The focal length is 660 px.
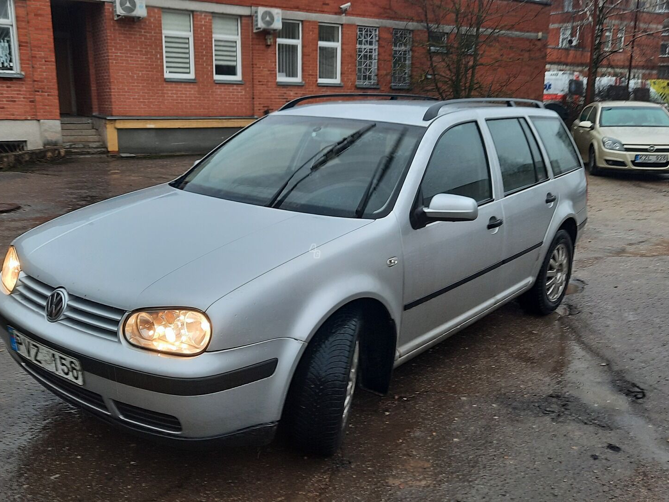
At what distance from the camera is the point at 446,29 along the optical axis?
21.7 m

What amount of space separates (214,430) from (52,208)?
25.4 feet

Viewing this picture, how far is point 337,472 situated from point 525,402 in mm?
1341

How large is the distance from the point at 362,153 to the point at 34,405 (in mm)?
2279

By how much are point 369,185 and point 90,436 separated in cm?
191

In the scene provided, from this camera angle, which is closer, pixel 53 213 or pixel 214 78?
pixel 53 213

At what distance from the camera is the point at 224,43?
1801 cm

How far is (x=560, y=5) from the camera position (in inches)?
1558

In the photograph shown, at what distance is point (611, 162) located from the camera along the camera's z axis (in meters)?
13.8

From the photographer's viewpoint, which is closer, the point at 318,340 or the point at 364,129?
the point at 318,340

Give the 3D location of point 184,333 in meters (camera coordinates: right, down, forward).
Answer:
(-0.58, 0.32, 2.55)

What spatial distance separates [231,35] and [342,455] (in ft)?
54.7

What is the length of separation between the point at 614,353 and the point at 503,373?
95cm

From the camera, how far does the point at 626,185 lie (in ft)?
43.7

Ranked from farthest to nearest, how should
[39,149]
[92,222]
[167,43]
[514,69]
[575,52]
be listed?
[575,52]
[514,69]
[167,43]
[39,149]
[92,222]

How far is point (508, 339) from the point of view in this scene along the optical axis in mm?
4848

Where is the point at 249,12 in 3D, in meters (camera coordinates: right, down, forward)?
(-2.32, -6.52, 18.02)

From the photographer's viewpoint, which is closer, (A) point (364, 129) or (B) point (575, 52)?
(A) point (364, 129)

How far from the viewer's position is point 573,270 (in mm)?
6853

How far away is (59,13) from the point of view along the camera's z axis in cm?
1795

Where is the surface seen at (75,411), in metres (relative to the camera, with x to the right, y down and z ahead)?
(-1.39, 0.86, 3.49)

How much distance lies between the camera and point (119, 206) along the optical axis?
369 cm

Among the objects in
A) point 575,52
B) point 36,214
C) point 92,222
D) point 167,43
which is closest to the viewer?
point 92,222
